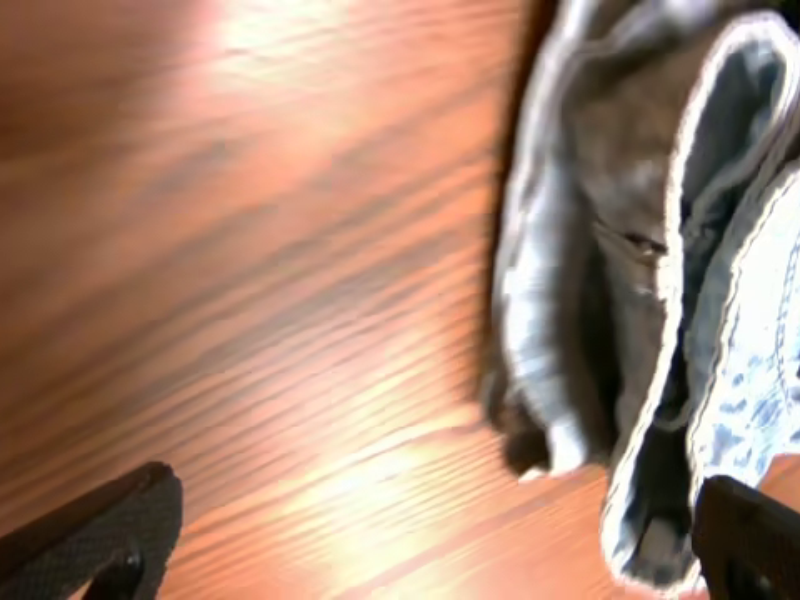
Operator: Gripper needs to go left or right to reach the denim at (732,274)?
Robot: Right
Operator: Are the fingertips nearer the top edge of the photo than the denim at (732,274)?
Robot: No
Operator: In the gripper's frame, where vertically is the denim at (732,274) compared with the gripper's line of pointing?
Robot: 0.2 centimeters up
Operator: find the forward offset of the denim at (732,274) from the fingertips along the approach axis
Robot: 9.3 centimeters
